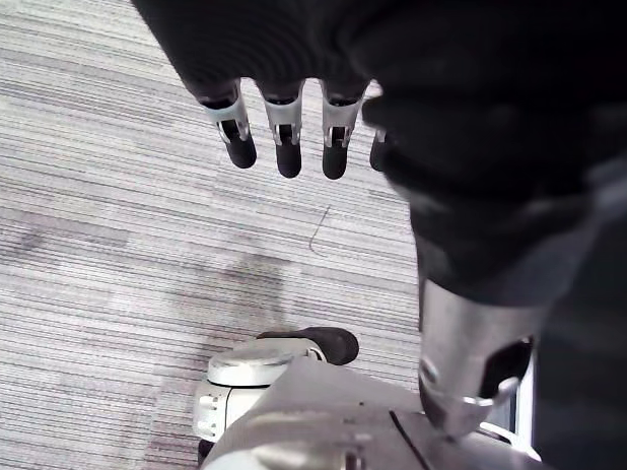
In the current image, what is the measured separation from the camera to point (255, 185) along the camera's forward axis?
0.60 meters

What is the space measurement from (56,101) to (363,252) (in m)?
0.64

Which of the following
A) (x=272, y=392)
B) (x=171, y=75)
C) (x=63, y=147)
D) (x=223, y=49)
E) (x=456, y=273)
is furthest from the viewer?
(x=171, y=75)

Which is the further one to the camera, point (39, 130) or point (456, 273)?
point (39, 130)

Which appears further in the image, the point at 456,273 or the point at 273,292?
the point at 273,292

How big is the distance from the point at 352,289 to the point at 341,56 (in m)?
0.52

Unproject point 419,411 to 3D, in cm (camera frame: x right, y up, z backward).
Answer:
(4.3, -7.1, -12.1)

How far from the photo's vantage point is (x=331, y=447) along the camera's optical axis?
0.08 m

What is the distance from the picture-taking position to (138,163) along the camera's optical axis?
583 millimetres

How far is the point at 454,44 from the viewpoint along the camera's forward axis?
48 millimetres

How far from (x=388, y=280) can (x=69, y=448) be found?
58.0 cm

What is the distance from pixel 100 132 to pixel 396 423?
69.0 centimetres

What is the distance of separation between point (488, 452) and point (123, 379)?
57.0 centimetres

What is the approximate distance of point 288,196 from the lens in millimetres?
604

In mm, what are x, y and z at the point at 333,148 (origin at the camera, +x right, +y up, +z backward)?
(13, 57, -204)

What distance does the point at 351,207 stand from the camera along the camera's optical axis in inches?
24.11

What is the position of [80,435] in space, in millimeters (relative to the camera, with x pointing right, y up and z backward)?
(-359, -310, -473)

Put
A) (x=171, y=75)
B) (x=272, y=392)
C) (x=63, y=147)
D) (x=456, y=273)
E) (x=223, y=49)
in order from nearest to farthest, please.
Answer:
(x=456, y=273) < (x=223, y=49) < (x=272, y=392) < (x=63, y=147) < (x=171, y=75)

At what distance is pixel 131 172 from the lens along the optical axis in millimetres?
578

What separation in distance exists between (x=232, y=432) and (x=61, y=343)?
55.6cm

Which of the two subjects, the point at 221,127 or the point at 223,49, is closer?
the point at 223,49

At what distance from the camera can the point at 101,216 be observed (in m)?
0.55

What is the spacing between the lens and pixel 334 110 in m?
0.17
